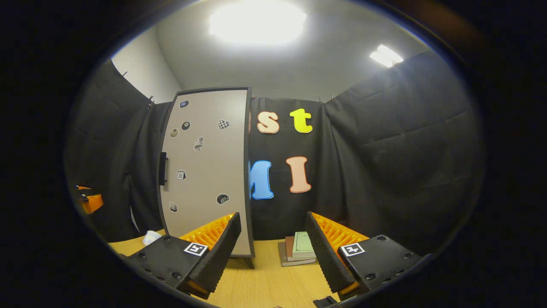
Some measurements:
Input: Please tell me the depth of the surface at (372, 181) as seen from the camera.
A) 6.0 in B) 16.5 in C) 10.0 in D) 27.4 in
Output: D) 27.4 in
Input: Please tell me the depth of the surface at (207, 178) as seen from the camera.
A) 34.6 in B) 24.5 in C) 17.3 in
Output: C) 17.3 in
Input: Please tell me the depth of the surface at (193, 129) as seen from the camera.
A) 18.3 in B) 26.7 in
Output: A) 18.3 in
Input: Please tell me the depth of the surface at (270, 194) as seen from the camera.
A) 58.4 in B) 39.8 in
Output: B) 39.8 in
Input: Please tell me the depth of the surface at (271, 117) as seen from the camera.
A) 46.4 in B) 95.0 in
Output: A) 46.4 in
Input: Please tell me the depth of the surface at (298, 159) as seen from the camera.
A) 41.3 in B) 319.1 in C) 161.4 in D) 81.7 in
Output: A) 41.3 in
